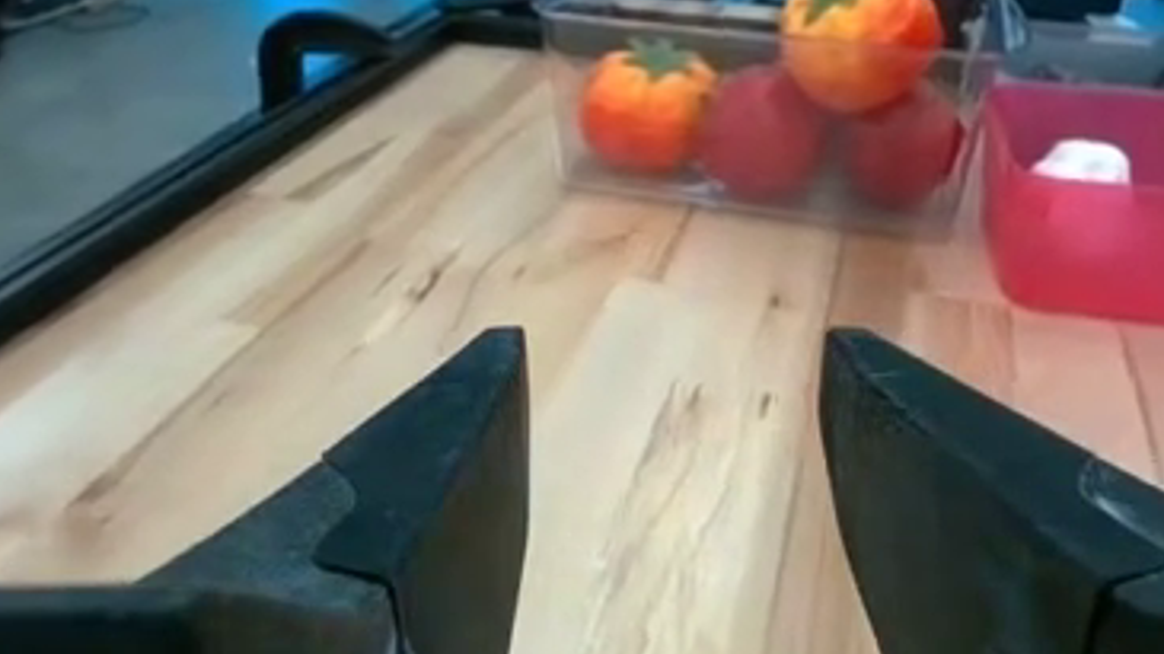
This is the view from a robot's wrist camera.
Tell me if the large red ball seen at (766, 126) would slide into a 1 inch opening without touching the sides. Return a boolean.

false

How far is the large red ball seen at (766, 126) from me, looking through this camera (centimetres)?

The depth is 51.6 centimetres.

